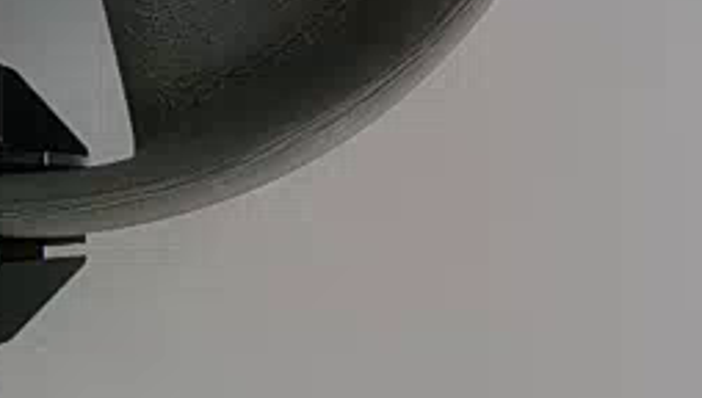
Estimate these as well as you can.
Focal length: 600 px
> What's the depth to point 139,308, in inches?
That's 10.3 in.
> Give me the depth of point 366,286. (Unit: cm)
It's roughly 28.5 cm from the lens.
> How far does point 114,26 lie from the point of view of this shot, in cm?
Its depth is about 13.6 cm.
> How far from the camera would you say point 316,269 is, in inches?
About 11.0 in.
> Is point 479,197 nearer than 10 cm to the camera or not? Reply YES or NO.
NO
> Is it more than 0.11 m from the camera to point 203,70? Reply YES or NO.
YES
